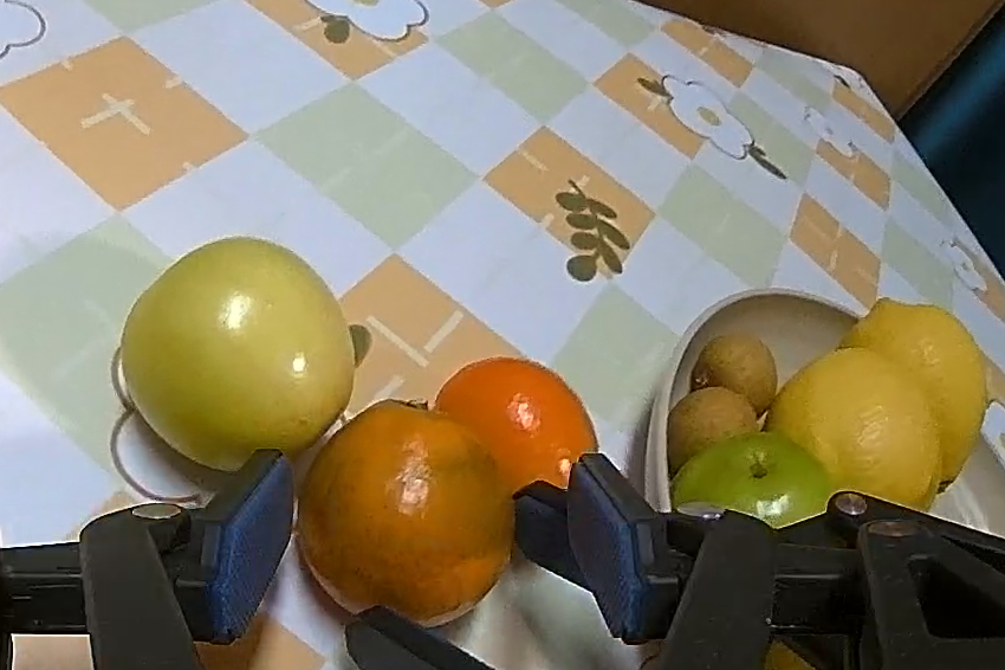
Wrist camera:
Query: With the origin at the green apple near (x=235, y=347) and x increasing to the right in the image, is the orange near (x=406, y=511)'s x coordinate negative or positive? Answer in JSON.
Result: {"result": "positive"}
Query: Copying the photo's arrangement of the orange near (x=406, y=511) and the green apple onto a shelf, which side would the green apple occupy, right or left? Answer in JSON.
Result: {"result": "left"}
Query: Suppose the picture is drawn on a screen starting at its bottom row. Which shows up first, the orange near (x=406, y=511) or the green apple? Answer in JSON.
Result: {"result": "the orange"}
